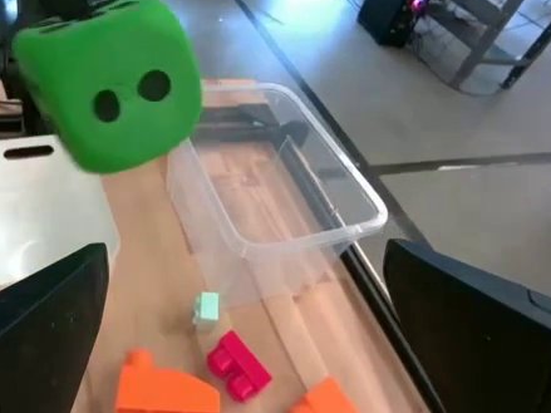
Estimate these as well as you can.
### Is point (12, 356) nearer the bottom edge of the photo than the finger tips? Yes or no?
Yes.

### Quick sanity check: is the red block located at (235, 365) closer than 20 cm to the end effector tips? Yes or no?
No.

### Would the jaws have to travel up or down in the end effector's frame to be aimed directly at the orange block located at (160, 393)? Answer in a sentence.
In the tool frame, the vertical direction toward the orange block located at (160, 393) is down.

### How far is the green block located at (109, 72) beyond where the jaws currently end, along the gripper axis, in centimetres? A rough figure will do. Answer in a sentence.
The green block located at (109, 72) lies ahead of the gripper tips, along the gripper axis, by 11 cm.

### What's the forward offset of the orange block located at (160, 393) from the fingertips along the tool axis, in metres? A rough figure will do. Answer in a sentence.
The approach depth from the fingertips to the orange block located at (160, 393) is about 0.19 m.

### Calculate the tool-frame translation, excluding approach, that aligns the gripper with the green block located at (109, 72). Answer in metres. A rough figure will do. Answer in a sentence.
The in-plane displacement from the gripper axis to the green block located at (109, 72) amounts to 0.06 m left and 0.04 m up.

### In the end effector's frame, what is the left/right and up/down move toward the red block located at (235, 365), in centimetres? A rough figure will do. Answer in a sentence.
To center the red block located at (235, 365) on the tool axis, the gripper moves 1 cm right and 25 cm down.

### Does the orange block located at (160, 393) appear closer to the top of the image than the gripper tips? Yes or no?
No.

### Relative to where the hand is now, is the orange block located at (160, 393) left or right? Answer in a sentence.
In the photo, the orange block located at (160, 393) is found to the left of the gripper.

